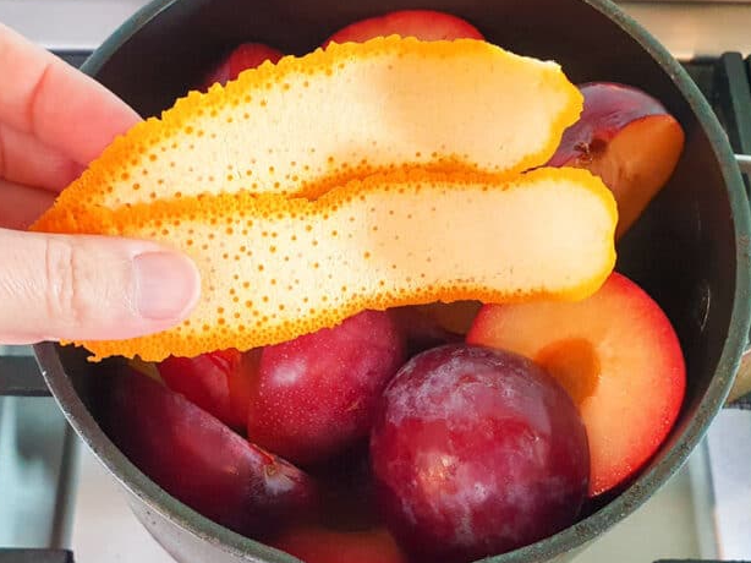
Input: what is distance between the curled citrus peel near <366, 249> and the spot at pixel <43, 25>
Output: Approximately 22.1 centimeters.
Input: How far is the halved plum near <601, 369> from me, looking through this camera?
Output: The halved plum near <601, 369> sits about 39.7 centimeters away.
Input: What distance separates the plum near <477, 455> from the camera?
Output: About 37.0 centimeters.
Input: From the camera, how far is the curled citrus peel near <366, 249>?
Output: Around 36.0 centimeters.
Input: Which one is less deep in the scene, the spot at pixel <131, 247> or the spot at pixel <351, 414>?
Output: That's the spot at pixel <131, 247>.
